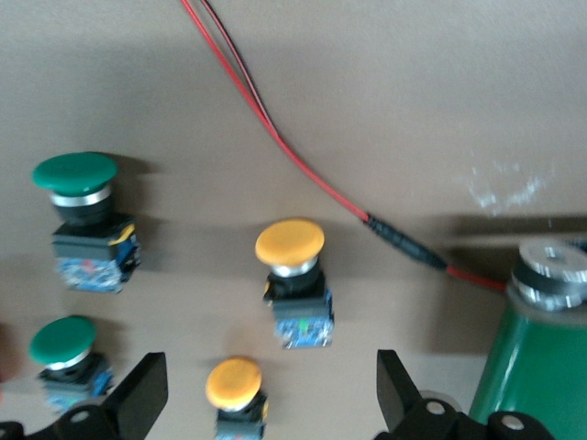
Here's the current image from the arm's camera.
Q: In image terms, which way, left or right, should the gripper shift to go from the yellow-capped button at (290, 242) over to the green button at (74, 174)?
A: left
Q: Sliding the yellow-capped button at (290, 242) straight sideways in the image until it meets the green button at (74, 174), which direction would it travel: left or right?
A: left
